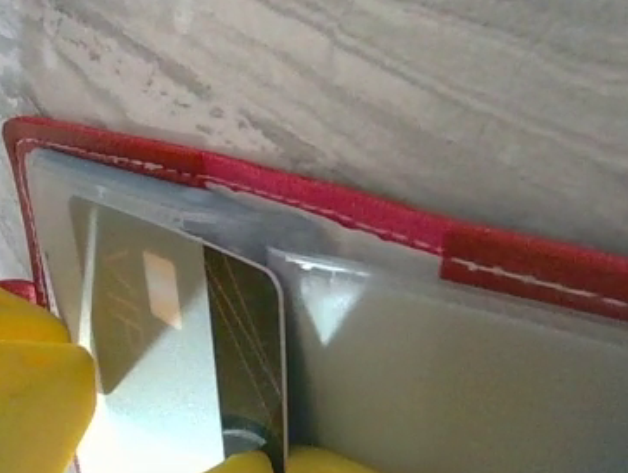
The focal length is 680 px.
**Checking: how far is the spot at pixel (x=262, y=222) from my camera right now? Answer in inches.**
3.5 in

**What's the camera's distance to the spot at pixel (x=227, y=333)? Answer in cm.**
9.5 cm

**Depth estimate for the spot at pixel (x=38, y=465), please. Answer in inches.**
4.3 in

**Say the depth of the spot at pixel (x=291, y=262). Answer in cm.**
8.4 cm

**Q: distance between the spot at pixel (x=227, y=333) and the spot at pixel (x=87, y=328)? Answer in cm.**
4.4 cm

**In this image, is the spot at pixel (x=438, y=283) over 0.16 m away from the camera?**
No

